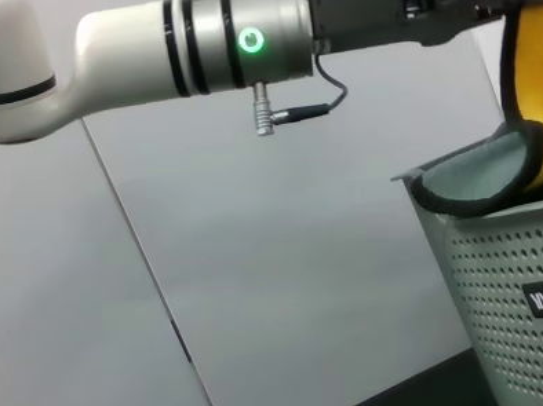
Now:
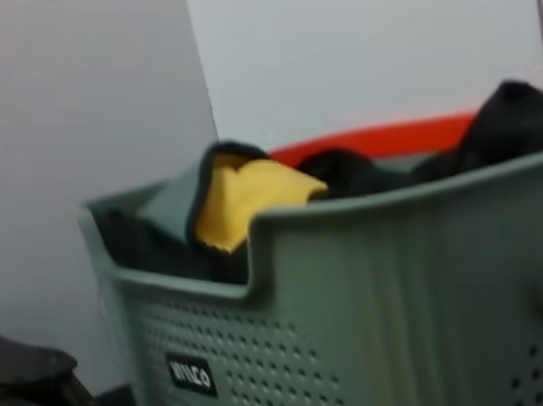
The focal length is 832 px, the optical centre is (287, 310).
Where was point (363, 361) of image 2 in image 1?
out of view
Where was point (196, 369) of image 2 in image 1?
out of view
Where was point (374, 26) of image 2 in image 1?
out of view
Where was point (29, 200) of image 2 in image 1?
[340, 196]
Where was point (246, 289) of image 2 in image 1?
out of view
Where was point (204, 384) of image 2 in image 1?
out of view
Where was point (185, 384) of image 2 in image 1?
out of view
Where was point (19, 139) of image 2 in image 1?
[326, 143]
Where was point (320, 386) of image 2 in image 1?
out of view
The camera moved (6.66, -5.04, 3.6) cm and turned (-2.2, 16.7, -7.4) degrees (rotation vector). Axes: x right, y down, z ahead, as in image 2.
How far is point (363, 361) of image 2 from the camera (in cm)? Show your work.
Same point in image 1: out of view, so can't triangulate
Depth by eye ≈ 33.9 cm
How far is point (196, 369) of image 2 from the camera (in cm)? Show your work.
Same point in image 1: out of view, so can't triangulate
Depth by eye ≈ 46.7 cm
